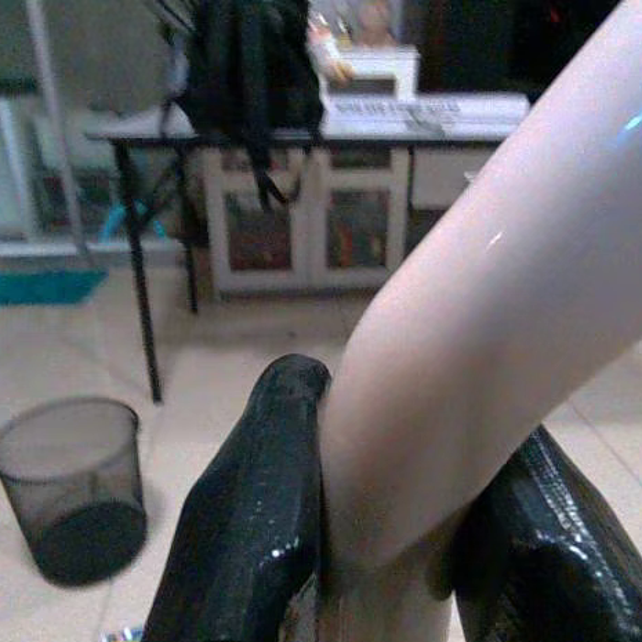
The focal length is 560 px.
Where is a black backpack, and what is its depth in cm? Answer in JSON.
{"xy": [251, 83], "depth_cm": 93.5}
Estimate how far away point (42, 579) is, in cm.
90.0
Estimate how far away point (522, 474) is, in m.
0.062
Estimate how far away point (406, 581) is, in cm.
6.9
